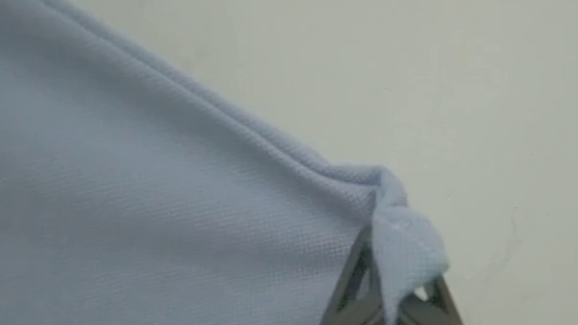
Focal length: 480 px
From the viewpoint of this photo, pixel (252,25) is 23.1 centimeters away.
From the viewpoint of this photo, pixel (411,117) is 22.4 centimeters away.
From the viewpoint of this photo, pixel (452,41) is 22.3 centimeters away.
From the viewpoint of this photo, pixel (360,78) is 22.6 centimeters away.
